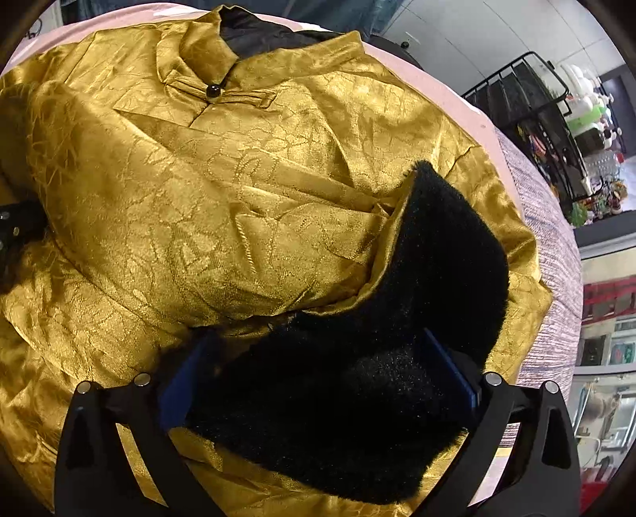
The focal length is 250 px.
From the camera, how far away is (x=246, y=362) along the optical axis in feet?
0.30

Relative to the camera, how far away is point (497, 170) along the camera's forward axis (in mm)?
205

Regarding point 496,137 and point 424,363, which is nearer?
point 424,363

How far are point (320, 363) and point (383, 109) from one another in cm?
15.9

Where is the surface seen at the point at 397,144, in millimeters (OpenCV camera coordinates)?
(52, -74, 139)

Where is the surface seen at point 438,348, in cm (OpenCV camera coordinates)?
(5.0, 3.6, 8.6)

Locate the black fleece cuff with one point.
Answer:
[437, 247]

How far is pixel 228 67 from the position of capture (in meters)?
0.12

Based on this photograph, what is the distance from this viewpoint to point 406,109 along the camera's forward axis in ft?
0.47

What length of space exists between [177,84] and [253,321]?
0.506 ft

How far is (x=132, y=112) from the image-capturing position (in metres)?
0.10

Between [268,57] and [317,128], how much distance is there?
71 mm

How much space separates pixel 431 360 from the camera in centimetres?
8.9

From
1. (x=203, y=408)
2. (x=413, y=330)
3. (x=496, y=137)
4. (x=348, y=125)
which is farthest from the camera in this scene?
(x=496, y=137)

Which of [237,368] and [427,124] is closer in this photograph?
[237,368]

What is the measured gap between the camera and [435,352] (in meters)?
0.09

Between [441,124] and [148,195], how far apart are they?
0.19 meters

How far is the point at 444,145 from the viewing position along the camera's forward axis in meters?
0.15
